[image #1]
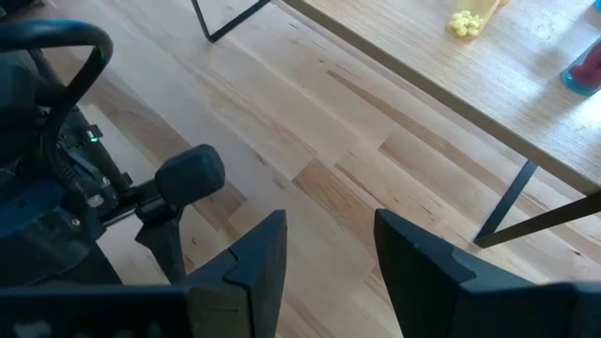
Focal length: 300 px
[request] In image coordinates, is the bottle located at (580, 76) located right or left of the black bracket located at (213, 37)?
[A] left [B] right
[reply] [B] right
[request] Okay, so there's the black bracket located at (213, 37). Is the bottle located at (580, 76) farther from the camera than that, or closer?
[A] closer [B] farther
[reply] [A] closer
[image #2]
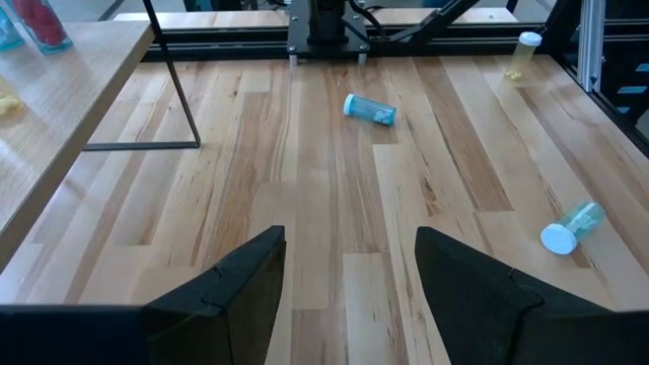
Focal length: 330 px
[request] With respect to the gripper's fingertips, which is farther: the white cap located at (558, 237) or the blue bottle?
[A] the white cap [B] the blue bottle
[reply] [B] the blue bottle
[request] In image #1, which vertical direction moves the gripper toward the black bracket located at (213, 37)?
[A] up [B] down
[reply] [A] up
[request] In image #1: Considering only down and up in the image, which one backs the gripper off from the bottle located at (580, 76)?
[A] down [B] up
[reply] [A] down
